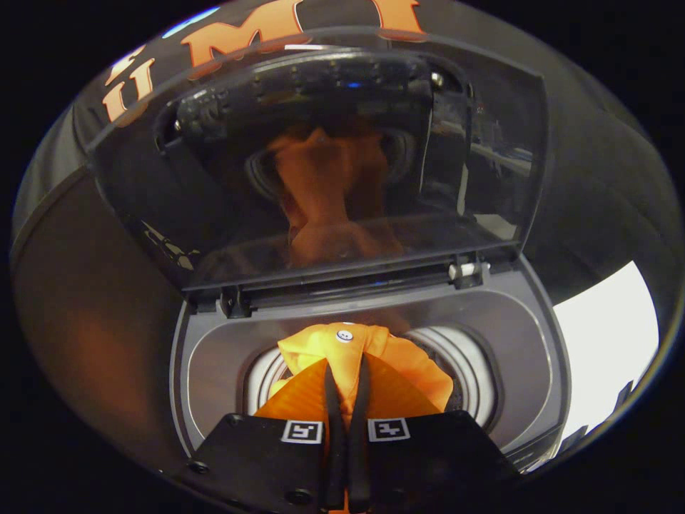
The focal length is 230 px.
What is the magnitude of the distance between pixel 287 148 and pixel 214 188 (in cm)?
7.6

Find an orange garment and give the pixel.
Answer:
[359,350]

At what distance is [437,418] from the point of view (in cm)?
5.8

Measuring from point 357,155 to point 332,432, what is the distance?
0.624ft

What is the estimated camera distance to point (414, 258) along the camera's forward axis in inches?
9.14

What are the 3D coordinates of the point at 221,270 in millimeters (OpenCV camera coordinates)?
(-137, 17, 235)

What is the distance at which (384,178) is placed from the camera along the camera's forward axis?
6.73 inches

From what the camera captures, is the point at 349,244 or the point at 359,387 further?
the point at 349,244

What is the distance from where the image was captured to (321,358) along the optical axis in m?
0.133

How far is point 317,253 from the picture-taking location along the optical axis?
0.741ft

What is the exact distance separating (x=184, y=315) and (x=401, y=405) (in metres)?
0.301

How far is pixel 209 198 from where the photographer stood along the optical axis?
173mm

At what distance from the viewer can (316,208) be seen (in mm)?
190

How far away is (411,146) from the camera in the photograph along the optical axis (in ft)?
0.492

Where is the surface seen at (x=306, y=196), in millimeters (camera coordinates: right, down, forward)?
(-30, -57, 181)

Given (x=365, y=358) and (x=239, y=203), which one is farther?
(x=239, y=203)

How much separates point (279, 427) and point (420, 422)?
5.1 cm

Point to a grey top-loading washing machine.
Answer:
(512, 335)

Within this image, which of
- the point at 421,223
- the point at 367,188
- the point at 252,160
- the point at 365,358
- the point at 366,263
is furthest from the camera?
the point at 366,263
